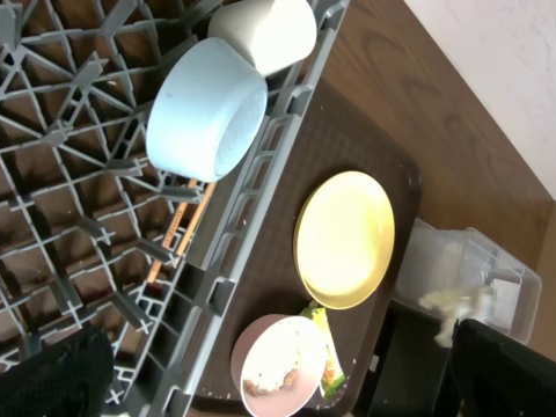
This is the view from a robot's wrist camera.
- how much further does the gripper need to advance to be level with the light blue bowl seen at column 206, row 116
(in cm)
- About 19.4 cm.
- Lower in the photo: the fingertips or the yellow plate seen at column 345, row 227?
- The fingertips are lower in the photo.
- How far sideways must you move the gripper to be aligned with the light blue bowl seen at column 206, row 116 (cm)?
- 4.9 cm left or so.
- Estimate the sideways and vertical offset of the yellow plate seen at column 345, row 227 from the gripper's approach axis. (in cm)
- Go 9.3 cm right and 17.8 cm down.
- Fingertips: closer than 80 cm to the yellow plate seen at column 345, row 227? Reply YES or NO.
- YES.
